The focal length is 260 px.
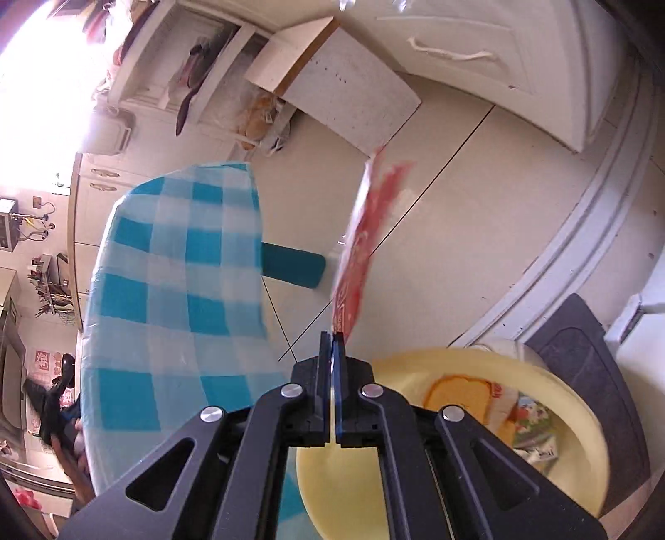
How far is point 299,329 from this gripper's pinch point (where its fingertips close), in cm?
46.9

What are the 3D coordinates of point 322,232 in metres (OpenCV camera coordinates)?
(-0.024, -0.102, 0.572)

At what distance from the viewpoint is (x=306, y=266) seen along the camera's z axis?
0.521 m

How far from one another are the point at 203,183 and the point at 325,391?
42.5cm

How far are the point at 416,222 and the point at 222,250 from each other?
317 mm

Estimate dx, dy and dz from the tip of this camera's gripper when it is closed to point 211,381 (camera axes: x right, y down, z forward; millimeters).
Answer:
(-126, 71, 99)

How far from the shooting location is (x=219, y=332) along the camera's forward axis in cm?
28.1

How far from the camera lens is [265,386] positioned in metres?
0.269

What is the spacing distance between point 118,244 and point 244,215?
22.4cm

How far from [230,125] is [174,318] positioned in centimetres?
70.3

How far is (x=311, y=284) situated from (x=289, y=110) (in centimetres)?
56.4

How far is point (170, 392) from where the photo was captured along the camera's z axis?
0.185 metres

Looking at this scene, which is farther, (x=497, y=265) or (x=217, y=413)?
(x=497, y=265)

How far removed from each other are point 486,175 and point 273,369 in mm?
413

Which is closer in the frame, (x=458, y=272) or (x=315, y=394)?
(x=315, y=394)

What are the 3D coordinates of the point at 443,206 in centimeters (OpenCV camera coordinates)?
(17.8, -11.5, 37.4)

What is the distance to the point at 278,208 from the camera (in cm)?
72.6

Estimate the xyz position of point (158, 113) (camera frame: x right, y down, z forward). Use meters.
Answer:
(-0.650, -0.613, 0.634)

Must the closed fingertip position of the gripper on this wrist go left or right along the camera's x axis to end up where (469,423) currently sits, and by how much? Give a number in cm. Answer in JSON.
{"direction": "right", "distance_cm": 4.0}

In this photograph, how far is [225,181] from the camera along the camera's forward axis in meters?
0.415

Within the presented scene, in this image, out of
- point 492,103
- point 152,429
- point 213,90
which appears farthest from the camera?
point 213,90

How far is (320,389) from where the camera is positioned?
3.39 inches

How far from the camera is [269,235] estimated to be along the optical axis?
2.430ft

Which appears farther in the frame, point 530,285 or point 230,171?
point 230,171

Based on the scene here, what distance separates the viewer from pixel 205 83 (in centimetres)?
49.5

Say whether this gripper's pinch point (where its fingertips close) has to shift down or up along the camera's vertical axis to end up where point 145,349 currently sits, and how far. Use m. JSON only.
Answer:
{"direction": "down", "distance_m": 0.034}

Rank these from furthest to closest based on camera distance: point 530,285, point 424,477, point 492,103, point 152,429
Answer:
point 492,103, point 530,285, point 152,429, point 424,477
